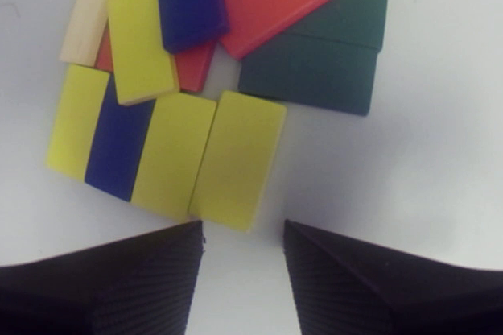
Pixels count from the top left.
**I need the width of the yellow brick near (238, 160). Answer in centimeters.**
About 2.2 centimeters

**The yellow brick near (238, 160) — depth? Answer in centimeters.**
About 11.5 centimeters

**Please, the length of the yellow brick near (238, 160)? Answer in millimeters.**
About 41 millimeters

